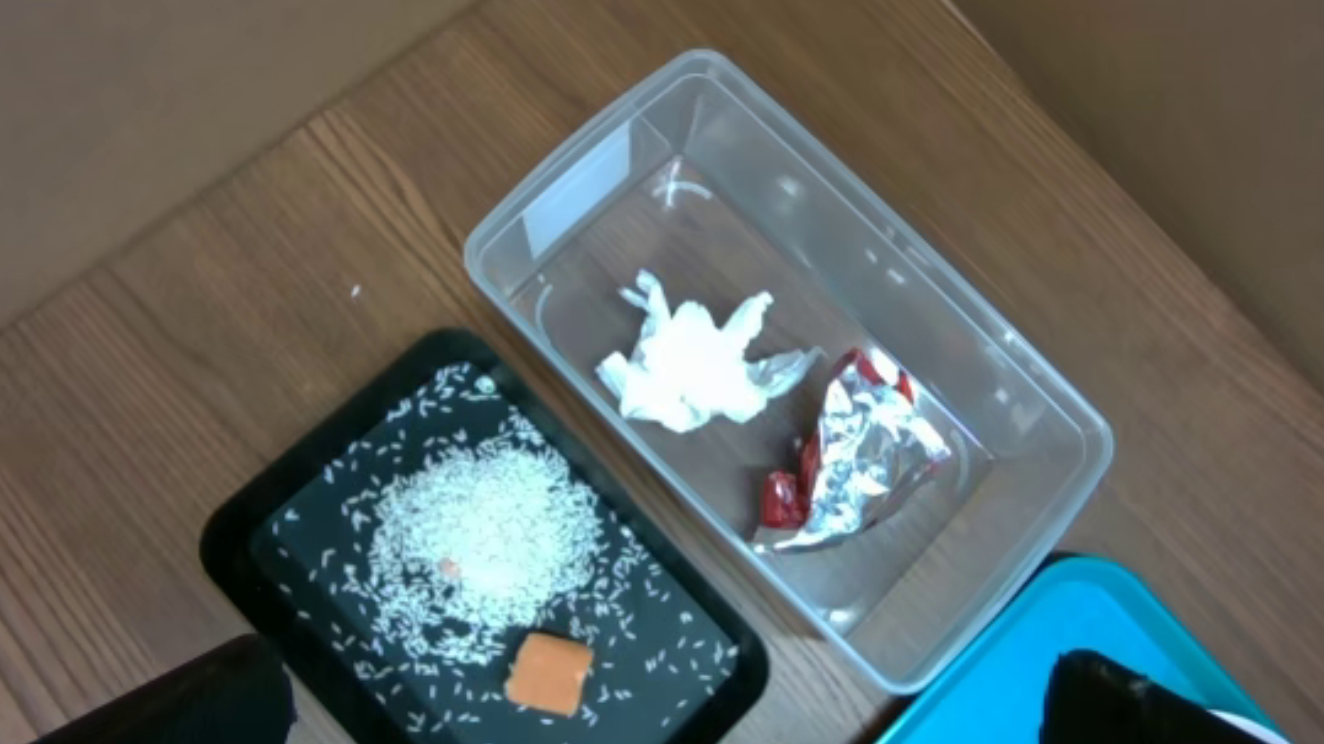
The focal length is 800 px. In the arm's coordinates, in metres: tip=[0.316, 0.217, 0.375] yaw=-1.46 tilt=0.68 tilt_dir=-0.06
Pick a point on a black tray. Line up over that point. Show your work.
Black tray: pixel (264, 558)
Going straight down, the gripper lands at: (575, 587)
Offset right in the image ≈ -0.176 m
Offset up in the image ≈ 0.013 m
Image right, in the arm's axes = (cos(yaw), sin(yaw)) = (cos(-1.46), sin(-1.46)) = (0.111, -0.994)
Image up, in the arm's axes = (-sin(yaw), cos(yaw)) = (0.994, 0.111)
Move = offset right × image right + offset up × image up = -0.176 × (0.111, -0.994) + 0.013 × (0.994, 0.111) = (-0.007, 0.176) m
Target = tip + move = (0.316, 0.217) + (-0.007, 0.176) = (0.309, 0.393) m
Distance to move = √((-0.007)² + 0.176²) = 0.176 m
Lined up before the move (within 0.02 m)? 0.176 ≥ 0.02, so no
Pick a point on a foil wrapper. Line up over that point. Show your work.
Foil wrapper: pixel (875, 448)
Going straight down, the gripper lands at: (575, 587)
Offset right in the image ≈ 0.162 m
Offset up in the image ≈ 0.079 m
Image right, in the arm's axes = (cos(yaw), sin(yaw)) = (cos(-1.46), sin(-1.46)) = (0.111, -0.994)
Image up, in the arm's axes = (-sin(yaw), cos(yaw)) = (0.994, 0.111)
Move = offset right × image right + offset up × image up = 0.162 × (0.111, -0.994) + 0.079 × (0.994, 0.111) = (0.097, -0.152) m
Target = tip + move = (0.316, 0.217) + (0.097, -0.152) = (0.413, 0.065) m
Distance to move = √(0.097² + (-0.152)²) = 0.180 m
Lined up before the move (within 0.02 m)? 0.180 ≥ 0.02, so no
